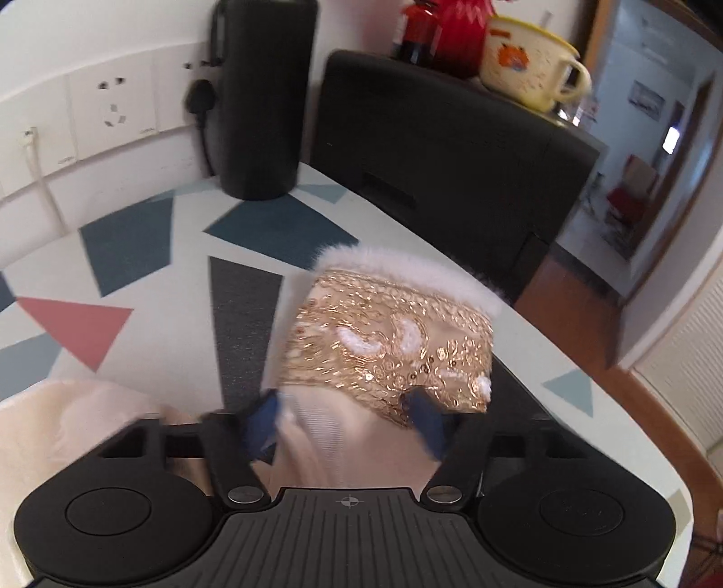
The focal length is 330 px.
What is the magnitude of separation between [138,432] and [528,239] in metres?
0.281

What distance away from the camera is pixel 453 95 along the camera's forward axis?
22.8cm

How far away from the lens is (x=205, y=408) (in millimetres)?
171

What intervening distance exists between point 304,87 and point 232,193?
126mm

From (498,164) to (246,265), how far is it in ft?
0.702

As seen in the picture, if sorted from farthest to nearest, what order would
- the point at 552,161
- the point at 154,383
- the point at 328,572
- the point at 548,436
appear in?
the point at 552,161 > the point at 154,383 > the point at 548,436 > the point at 328,572

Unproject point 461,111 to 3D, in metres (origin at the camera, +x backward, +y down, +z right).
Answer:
(-0.230, -0.165, 0.095)

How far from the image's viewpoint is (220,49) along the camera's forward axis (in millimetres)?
204

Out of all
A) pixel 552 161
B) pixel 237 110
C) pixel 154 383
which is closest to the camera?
pixel 154 383

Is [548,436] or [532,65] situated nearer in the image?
[548,436]

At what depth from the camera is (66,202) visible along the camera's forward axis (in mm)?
231

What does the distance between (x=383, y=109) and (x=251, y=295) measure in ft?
0.704

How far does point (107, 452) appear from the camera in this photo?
6.4 cm

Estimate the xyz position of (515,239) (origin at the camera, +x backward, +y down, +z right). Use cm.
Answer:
(-25.1, -6.1, 14.1)

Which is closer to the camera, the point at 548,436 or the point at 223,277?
the point at 548,436

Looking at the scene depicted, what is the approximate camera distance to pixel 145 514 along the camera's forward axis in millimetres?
45

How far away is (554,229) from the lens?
22.2 centimetres

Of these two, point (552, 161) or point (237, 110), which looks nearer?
point (552, 161)

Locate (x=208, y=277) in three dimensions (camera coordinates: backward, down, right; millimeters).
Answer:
(-237, -26, -102)

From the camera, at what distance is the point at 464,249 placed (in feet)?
0.953

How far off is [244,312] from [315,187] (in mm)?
188

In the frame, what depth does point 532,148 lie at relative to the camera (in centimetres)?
20.4

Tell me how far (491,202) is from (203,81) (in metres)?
0.295
